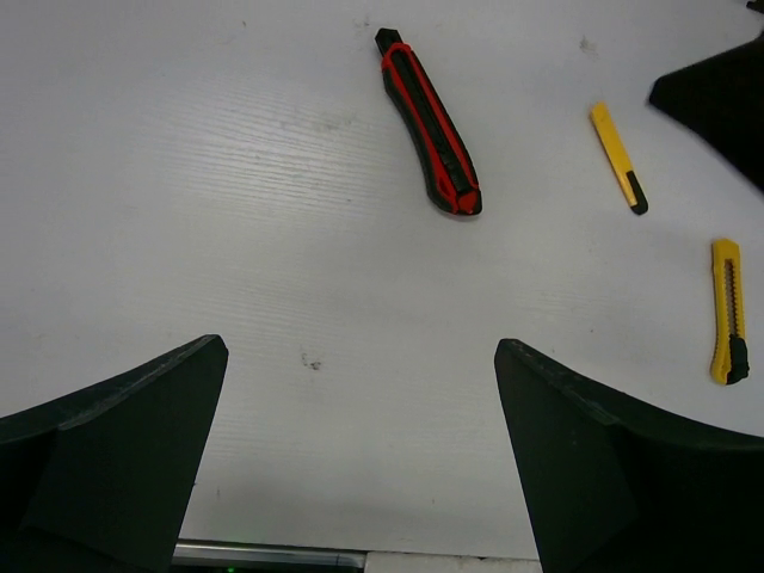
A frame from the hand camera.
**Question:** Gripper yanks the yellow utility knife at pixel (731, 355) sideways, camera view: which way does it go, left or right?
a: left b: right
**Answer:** a: left

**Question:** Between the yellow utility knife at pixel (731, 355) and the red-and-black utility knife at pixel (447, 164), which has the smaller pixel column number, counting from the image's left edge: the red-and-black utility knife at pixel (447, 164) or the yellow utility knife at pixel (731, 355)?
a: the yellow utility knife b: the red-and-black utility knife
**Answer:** b: the red-and-black utility knife

